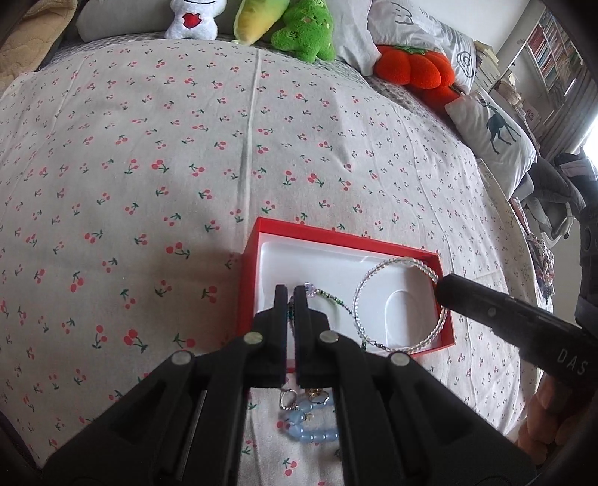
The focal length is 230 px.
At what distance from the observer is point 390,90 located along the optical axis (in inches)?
21.83

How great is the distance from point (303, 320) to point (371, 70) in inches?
31.55

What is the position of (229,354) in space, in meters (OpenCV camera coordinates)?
(-0.020, 0.040, 0.068)

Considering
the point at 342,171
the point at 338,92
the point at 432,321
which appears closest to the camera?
the point at 432,321

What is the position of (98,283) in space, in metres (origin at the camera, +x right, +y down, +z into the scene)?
(-0.139, 0.035, 0.122)

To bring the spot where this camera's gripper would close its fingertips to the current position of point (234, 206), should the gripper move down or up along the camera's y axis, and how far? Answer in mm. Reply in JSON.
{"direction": "up", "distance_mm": 60}

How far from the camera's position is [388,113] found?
36.0 centimetres

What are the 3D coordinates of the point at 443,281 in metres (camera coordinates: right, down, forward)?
(0.086, 0.025, 0.106)

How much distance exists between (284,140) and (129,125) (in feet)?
0.609

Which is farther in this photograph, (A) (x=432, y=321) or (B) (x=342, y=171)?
(B) (x=342, y=171)

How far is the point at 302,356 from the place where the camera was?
0.070m

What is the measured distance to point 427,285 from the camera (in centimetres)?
18.6

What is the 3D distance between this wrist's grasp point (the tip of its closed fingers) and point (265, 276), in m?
0.020

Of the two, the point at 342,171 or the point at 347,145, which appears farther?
the point at 347,145

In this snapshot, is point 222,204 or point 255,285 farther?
point 222,204

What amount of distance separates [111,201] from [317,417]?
0.807ft

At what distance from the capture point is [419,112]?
1.639 feet

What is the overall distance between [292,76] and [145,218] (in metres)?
0.287

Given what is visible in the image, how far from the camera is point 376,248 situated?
17.5 centimetres

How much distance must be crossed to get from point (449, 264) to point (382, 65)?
65.1 cm

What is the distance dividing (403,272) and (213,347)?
16.8 centimetres

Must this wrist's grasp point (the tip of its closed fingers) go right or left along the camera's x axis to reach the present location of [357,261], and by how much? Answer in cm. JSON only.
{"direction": "right", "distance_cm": 5.4}

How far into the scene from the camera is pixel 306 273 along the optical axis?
15.4 cm

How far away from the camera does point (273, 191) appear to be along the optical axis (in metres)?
0.214

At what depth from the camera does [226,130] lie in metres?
0.234

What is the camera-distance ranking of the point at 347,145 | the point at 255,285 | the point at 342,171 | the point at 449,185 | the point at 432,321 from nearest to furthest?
1. the point at 255,285
2. the point at 432,321
3. the point at 342,171
4. the point at 347,145
5. the point at 449,185

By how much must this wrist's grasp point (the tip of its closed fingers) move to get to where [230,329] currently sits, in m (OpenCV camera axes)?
(-0.041, 0.031, 0.019)
